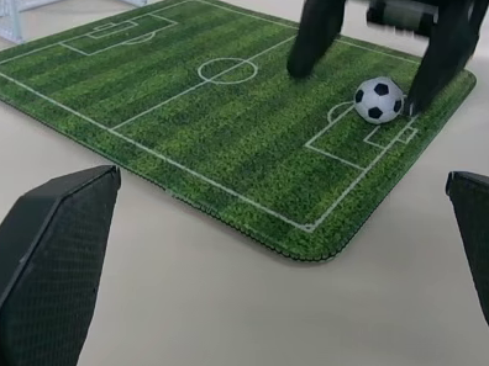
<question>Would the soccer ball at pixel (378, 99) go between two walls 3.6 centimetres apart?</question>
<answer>yep</answer>
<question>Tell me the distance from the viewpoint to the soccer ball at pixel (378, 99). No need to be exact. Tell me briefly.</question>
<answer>The soccer ball at pixel (378, 99) is at a depth of 24 centimetres.</answer>
